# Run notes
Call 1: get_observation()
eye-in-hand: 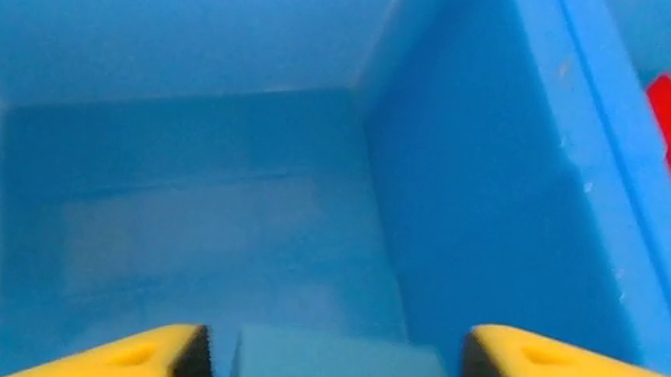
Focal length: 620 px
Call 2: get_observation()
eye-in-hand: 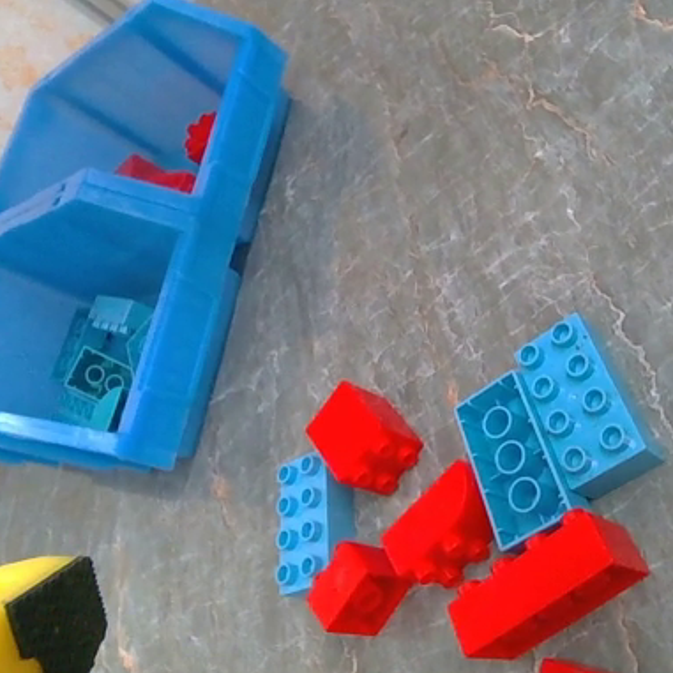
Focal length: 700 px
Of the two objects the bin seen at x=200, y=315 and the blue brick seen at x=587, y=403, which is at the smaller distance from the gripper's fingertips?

blue brick

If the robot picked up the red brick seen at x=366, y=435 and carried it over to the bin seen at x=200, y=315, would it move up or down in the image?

up

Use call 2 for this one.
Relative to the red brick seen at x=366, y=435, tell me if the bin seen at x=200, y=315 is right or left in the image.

left

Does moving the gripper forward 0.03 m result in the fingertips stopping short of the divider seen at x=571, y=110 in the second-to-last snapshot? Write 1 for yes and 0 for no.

1

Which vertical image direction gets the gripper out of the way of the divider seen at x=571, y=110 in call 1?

down

